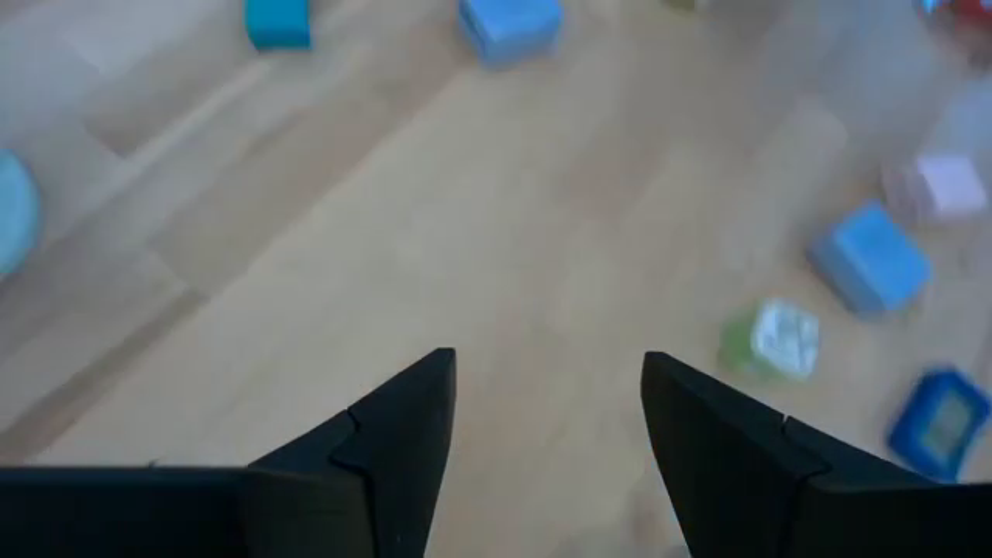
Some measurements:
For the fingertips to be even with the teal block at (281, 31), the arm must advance 23.9 centimeters.
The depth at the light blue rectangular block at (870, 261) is 30.1 centimeters.
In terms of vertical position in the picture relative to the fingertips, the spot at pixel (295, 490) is further down.
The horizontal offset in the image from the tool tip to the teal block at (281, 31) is 14.4 centimeters left.
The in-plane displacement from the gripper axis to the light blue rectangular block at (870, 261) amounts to 21.3 centimeters right and 3.4 centimeters down.
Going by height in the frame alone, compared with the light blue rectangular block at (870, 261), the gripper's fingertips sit lower.
